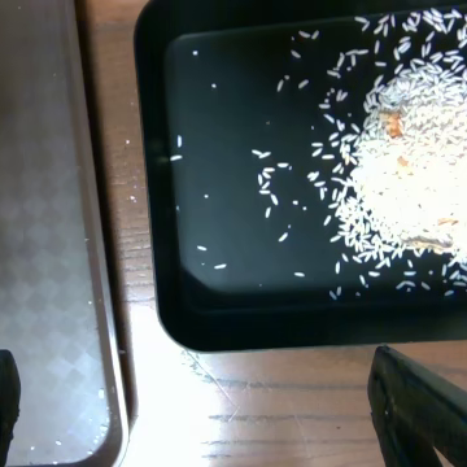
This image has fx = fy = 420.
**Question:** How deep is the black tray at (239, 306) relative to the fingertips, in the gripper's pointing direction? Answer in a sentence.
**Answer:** Along the gripper's pointing direction, the black tray at (239, 306) lies ahead of the fingertips by 0.147 m.

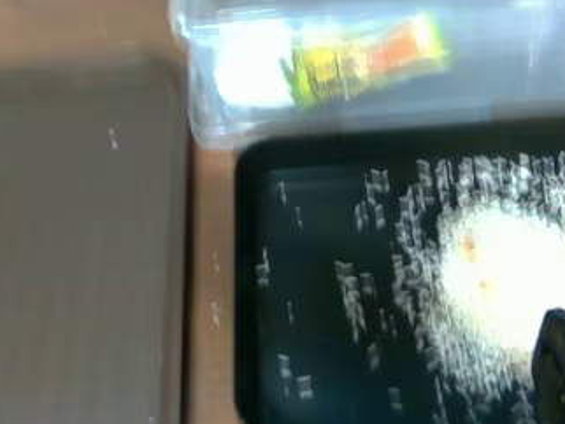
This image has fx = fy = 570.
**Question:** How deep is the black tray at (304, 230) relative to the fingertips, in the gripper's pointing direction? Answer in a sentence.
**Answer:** Along the gripper's pointing direction, the black tray at (304, 230) lies ahead of the fingertips by 0.243 m.

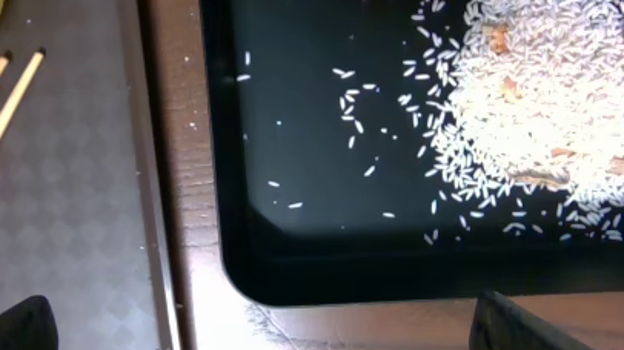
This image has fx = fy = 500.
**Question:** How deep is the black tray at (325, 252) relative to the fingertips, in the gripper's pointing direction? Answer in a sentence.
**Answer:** Along the gripper's pointing direction, the black tray at (325, 252) lies ahead of the fingertips by 0.146 m.

